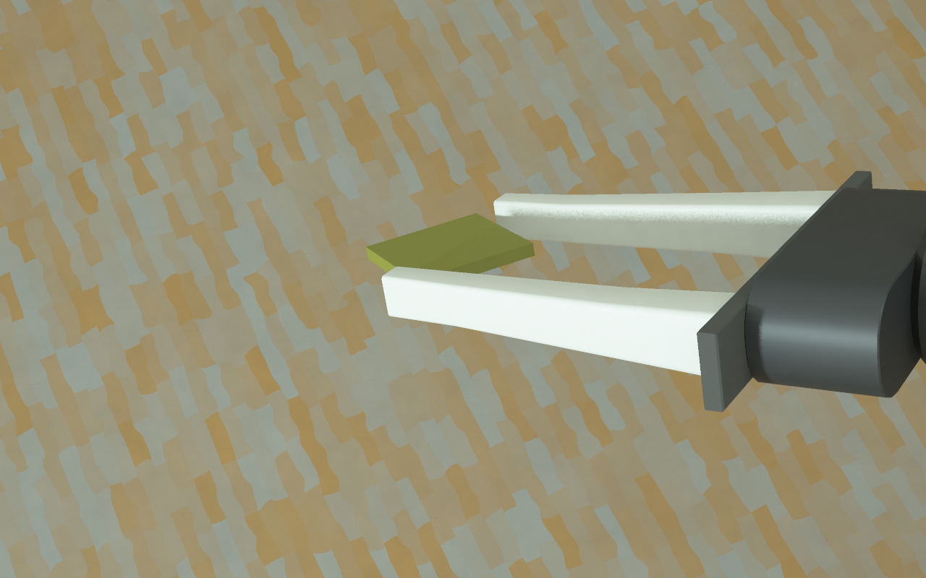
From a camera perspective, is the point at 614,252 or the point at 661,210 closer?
the point at 661,210

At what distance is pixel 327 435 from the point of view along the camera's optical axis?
1.581 metres

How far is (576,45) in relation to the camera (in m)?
1.730

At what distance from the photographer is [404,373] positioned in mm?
1598

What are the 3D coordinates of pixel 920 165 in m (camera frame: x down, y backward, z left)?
(-0.141, -1.627, -0.521)

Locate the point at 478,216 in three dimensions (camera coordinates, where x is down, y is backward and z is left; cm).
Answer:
(-2.7, -53.0, -0.6)

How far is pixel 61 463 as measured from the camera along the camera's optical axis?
1601 mm

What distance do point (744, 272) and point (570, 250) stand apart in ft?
0.647

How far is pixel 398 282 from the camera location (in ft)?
1.541

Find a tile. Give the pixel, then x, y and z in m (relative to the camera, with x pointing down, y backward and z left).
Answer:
(453,247), at (-0.015, -0.504, 0.003)

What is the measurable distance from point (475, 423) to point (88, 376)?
450mm

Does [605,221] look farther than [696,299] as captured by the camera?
Yes

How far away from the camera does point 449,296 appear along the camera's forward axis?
458 millimetres

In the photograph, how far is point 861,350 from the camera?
380 mm

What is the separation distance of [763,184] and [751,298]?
50.16 inches

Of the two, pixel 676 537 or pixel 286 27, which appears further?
pixel 286 27

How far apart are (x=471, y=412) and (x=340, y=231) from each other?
272 millimetres

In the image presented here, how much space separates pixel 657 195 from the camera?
50.3 centimetres
